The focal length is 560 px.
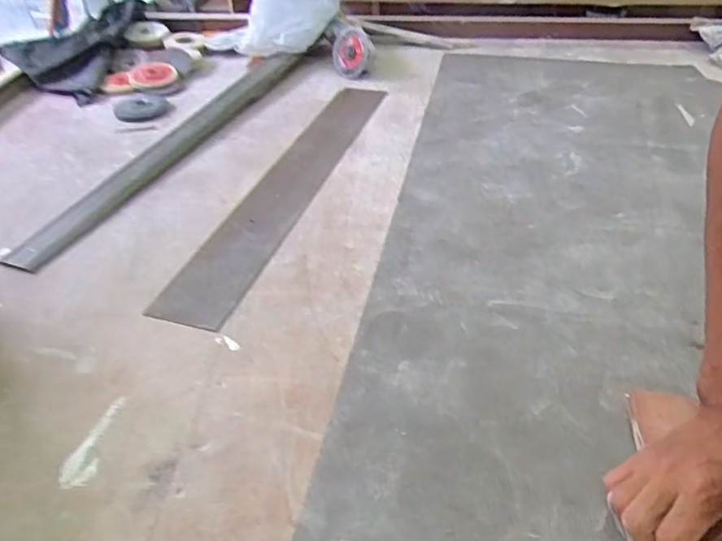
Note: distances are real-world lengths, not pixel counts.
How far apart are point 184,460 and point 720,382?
44.3 cm

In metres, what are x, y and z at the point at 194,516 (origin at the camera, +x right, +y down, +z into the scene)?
(-0.133, 0.197, 0.452)

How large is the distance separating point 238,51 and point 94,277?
2.260 feet

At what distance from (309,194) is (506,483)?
0.49 metres

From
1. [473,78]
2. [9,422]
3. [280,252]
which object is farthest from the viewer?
[473,78]

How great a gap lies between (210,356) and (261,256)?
0.545ft

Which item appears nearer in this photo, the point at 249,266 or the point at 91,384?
the point at 91,384

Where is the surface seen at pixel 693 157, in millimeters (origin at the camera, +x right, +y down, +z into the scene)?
(524, -178, 889)

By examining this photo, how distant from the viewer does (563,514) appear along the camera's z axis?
45.2 cm

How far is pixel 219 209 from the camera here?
79.6 cm

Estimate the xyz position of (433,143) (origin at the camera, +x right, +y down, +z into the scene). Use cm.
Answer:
(12.2, -21.2, 94.2)

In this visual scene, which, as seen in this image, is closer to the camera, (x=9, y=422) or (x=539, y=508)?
(x=539, y=508)

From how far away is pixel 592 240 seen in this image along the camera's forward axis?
2.405ft

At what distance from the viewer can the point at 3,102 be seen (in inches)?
39.46

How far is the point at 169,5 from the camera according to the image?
2.20m

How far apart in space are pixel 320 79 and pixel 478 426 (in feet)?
2.69

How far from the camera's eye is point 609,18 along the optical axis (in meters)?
1.30

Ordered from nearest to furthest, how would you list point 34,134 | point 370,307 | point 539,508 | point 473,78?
1. point 539,508
2. point 370,307
3. point 34,134
4. point 473,78

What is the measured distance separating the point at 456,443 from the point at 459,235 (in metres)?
0.32

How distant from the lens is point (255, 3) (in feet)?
3.68

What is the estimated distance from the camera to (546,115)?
3.319 ft

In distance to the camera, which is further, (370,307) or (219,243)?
(219,243)

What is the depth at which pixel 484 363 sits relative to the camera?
57.6cm
